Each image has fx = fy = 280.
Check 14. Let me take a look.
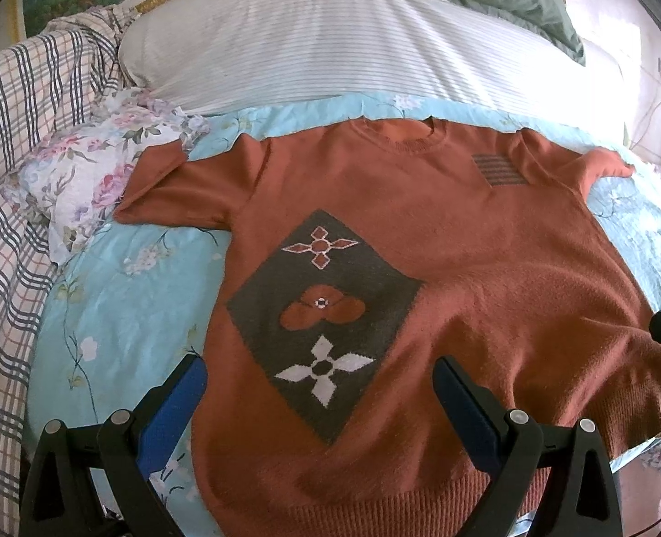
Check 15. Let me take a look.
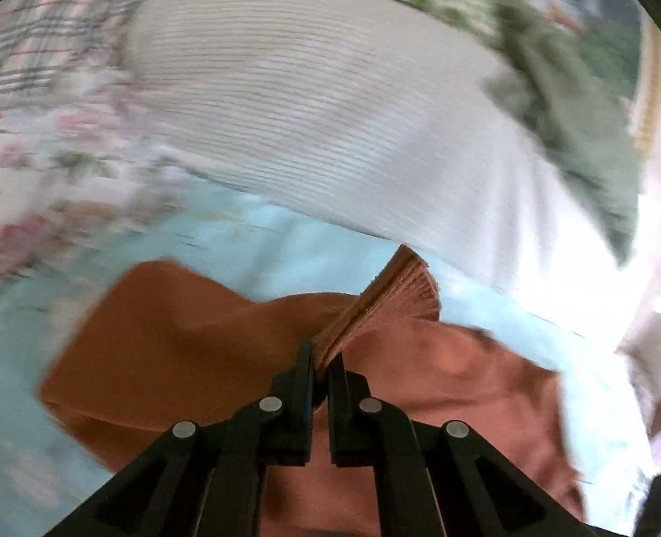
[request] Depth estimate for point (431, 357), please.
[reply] Approx. 296 mm.
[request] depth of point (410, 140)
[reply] Approx. 322 mm.
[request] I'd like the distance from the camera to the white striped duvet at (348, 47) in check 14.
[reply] Approx. 448 mm.
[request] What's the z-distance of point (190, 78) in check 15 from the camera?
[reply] Approx. 284 mm.
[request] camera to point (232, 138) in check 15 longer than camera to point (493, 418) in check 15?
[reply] Yes.
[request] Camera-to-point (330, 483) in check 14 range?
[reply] Approx. 147 mm.
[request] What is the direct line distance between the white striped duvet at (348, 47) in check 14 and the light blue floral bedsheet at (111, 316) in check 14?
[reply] Approx. 621 mm.
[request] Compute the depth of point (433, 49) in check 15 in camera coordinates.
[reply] Approx. 261 mm.
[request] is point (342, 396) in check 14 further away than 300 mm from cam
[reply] No.
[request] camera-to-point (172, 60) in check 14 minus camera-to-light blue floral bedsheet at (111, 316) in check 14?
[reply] Approx. 188 mm.
